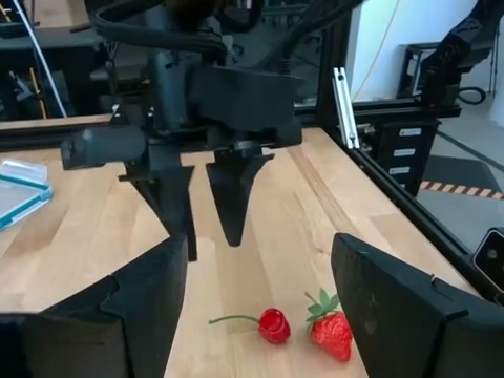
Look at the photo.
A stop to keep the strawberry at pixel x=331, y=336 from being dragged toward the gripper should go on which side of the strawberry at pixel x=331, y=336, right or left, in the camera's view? left
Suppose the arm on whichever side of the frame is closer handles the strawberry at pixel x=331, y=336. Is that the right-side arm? yes
